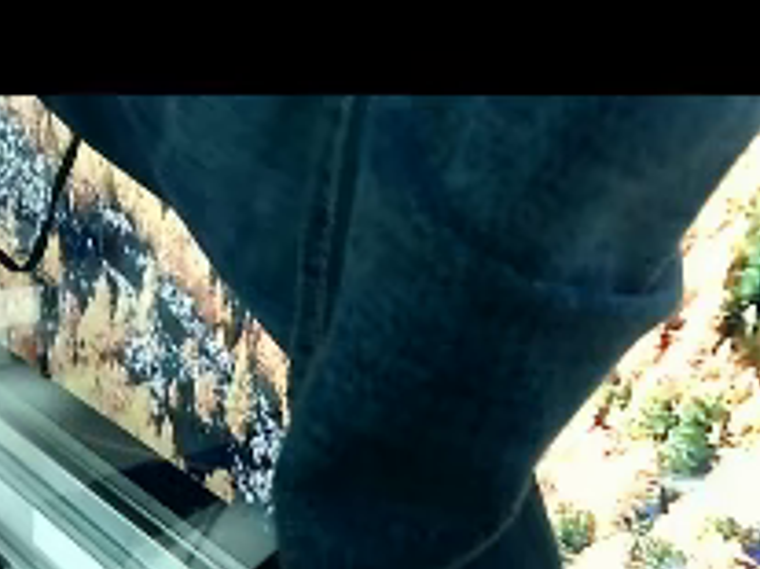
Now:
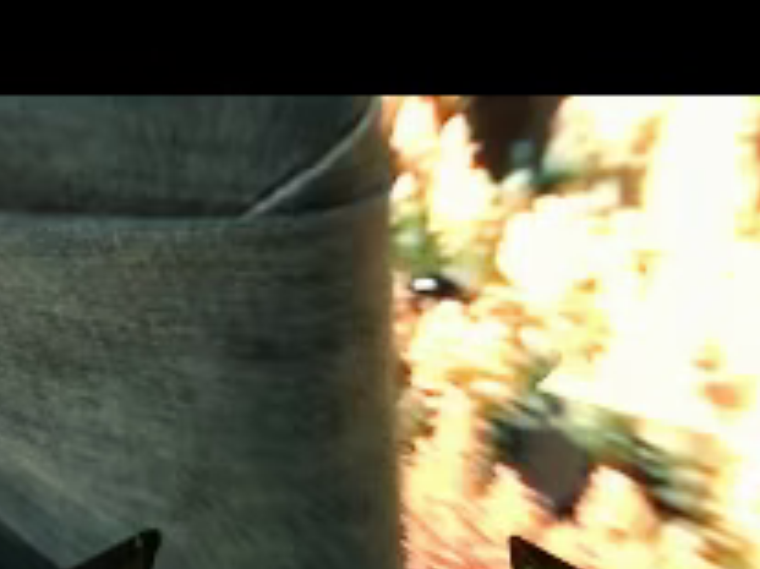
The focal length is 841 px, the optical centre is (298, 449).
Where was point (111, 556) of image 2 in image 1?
on the gripper
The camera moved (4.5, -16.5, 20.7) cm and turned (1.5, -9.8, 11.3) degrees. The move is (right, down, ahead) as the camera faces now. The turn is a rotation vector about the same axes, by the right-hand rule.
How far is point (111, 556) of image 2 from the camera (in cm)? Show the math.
Match in image 1: it moves with the camera, so can't triangulate
Depth ≈ 15.1 cm
